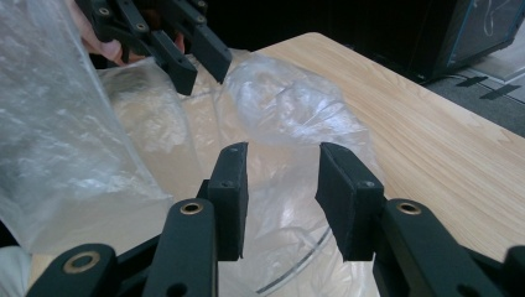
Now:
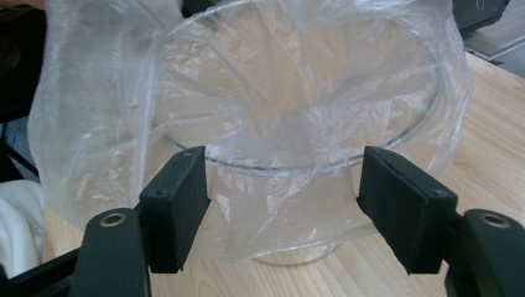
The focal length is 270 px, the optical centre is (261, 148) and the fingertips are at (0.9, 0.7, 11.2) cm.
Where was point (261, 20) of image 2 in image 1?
[215, 115]
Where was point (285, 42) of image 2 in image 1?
[231, 137]
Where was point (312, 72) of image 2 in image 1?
[260, 162]
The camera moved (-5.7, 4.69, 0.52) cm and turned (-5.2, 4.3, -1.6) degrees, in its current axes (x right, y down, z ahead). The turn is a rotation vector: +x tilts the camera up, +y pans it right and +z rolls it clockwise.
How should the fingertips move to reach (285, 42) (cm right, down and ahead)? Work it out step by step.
Match in image 1: (231, 137)
Lens distortion: small
Without the rotation = (231, 137) rotated by (5.2, -4.3, 1.6) degrees = (211, 111)
Parallax in x = 211 - 285 = -74 px
Pixels from centre = 211 - 261 = -50 px
Depth = (focal length * move right - pixels from centre * move ahead) / parallax = (270 * (-5.7) - (-50) * 0.52) / (-74) = (-1539 - (-26)) / (-74) = -1513 / (-74) = 20.4 cm
Right of the camera = (x - centre x) * depth / focal length = (285 - 261) * 20.4 / 270 = 1.8 cm
Down from the camera = (y - centre y) * depth / focal length = (42 - 148) * 20.4 / 270 = -8.0 cm
Offset = (right, down, depth) - fingertips = (1.8, -8.0, 20.4) - (0.9, 0.7, 11.2) = (0.9, -8.7, 9.2) cm
Would closing now pinch that exact spot? no
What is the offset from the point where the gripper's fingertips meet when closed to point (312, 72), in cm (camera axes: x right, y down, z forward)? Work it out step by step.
Match in image 1: (260, 162)
Lens distortion: small
Without the rotation = (260, 162) rotated by (5.2, -4.3, 1.6) degrees = (240, 137)
Parallax in x = 240 - 312 = -72 px
Pixels from centre = 240 - 261 = -21 px
Depth = (focal length * move right - pixels from centre * move ahead) / parallax = (270 * (-5.7) - (-21) * 0.52) / (-72) = (-1539 - (-10.92)) / (-72) = -1528.08 / (-72) = 21.2 cm
Right of the camera = (x - centre x) * depth / focal length = (312 - 261) * 21.2 / 270 = 4.0 cm
Down from the camera = (y - centre y) * depth / focal length = (72 - 148) * 21.2 / 270 = -6.0 cm
Offset = (right, down, depth) - fingertips = (4.0, -6.0, 21.2) - (0.9, 0.7, 11.2) = (3.1, -6.7, 10.0) cm
Would closing now pinch that exact spot? no
